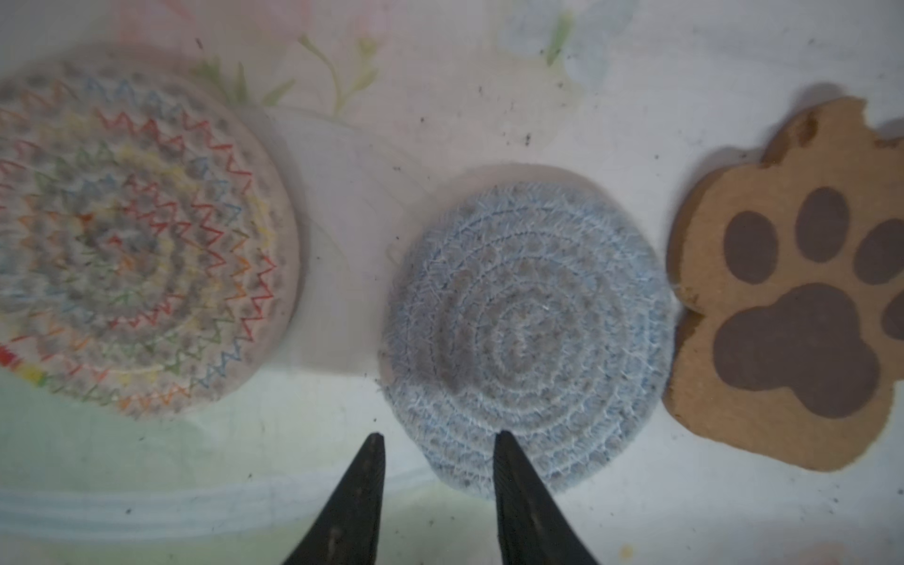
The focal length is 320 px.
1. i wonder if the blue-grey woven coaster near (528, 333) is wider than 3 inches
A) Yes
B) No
A)
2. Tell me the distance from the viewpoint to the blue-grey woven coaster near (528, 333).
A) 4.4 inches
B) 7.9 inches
A)
